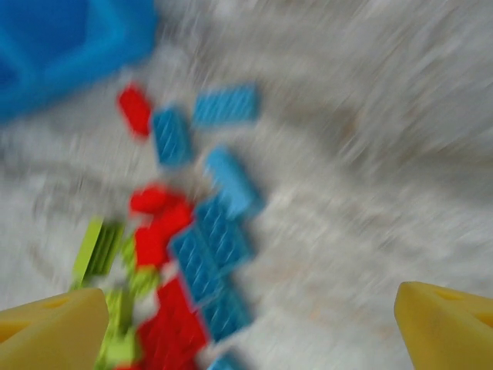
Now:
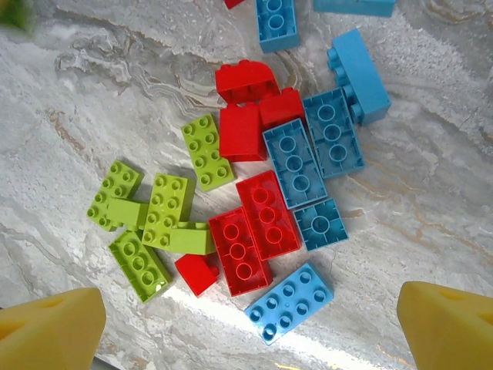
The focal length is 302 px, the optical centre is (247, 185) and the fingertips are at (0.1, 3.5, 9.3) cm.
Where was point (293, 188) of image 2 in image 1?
[198, 286]
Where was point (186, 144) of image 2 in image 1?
[118, 262]
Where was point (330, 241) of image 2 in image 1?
[233, 331]
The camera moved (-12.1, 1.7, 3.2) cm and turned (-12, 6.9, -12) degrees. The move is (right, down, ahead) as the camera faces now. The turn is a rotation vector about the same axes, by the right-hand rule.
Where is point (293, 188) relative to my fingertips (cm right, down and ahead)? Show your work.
In image 1: (198, 286)
Lens distortion: small
Corrected for the turn = (198, 286) rotated by (12, -6.9, 12) degrees = (149, 206)
Parallax in x = 149 - 293 = -144 px
Pixels from centre = 149 - 247 = -98 px
Depth = (focal length * move right - pixels from centre * move ahead) / parallax = (302 * (-12.1) - (-98) * 3.2) / (-144) = (-3654.2 - (-313.6)) / (-144) = -3340.6 / (-144) = 23.2 cm
Right of the camera = (x - centre x) * depth / focal length = (293 - 247) * 23.2 / 302 = 3.5 cm
Down from the camera = (y - centre y) * depth / focal length = (188 - 185) * 23.2 / 302 = 0.2 cm
Offset = (right, down, depth) - fingertips = (3.5, 0.2, 23.2) - (0.1, 3.5, 9.3) = (3.4, -3.3, 13.9) cm
Would closing now pinch that exact spot? no
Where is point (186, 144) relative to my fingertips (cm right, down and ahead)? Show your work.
In image 1: (118, 262)
Lens distortion: small
Corrected for the turn = (118, 262) rotated by (12, -6.9, 12) degrees = (69, 167)
Parallax in x = 69 - 186 = -117 px
Pixels from centre = 69 - 247 = -178 px
Depth = (focal length * move right - pixels from centre * move ahead) / parallax = (302 * (-12.1) - (-178) * 3.2) / (-117) = (-3654.2 - (-569.6)) / (-117) = -3084.6 / (-117) = 26.4 cm
Right of the camera = (x - centre x) * depth / focal length = (186 - 247) * 26.4 / 302 = -5.3 cm
Down from the camera = (y - centre y) * depth / focal length = (144 - 185) * 26.4 / 302 = -3.6 cm
Offset = (right, down, depth) - fingertips = (-5.3, -3.6, 26.4) - (0.1, 3.5, 9.3) = (-5.4, -7.1, 17.1) cm
Would closing now pinch that exact spot? no
